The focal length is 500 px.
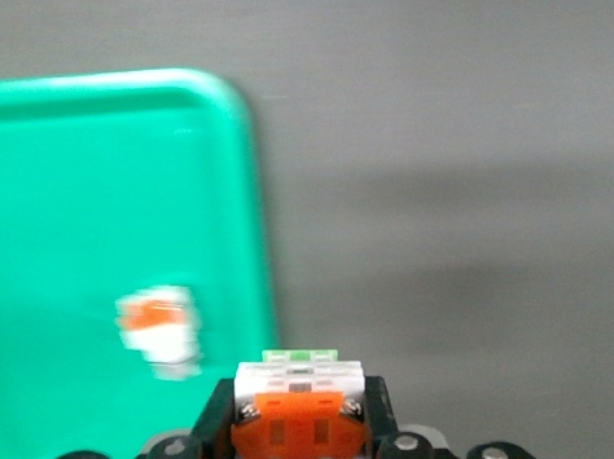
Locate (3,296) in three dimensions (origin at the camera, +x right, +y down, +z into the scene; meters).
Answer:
(-0.225, 0.050, 0.381)

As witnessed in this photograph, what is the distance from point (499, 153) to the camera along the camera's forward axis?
0.34 meters

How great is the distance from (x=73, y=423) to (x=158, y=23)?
313mm

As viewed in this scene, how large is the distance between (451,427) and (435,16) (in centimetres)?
30.8

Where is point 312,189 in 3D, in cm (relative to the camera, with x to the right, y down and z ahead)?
(0.4, -2.8, 35.0)

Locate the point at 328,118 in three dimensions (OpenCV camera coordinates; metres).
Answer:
(0.015, -0.074, 0.337)

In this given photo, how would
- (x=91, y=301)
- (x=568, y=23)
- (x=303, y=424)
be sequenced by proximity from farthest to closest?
(x=91, y=301), (x=568, y=23), (x=303, y=424)

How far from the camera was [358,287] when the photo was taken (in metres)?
0.37

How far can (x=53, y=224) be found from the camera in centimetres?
36.5

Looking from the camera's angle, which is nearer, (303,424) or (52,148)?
(303,424)

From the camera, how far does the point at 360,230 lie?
0.36 meters

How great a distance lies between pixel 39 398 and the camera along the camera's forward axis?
403 mm

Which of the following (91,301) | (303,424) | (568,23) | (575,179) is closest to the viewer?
(303,424)

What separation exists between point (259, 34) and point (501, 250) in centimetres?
22.3

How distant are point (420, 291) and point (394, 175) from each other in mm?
89

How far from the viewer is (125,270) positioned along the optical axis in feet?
1.22

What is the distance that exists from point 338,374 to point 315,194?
0.706ft

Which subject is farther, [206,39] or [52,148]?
[52,148]

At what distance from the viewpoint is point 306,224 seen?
0.36m

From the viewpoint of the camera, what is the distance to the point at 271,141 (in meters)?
0.34

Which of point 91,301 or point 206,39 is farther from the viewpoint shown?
point 91,301

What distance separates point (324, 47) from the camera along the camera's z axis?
32.6cm

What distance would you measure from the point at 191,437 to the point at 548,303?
0.32 meters
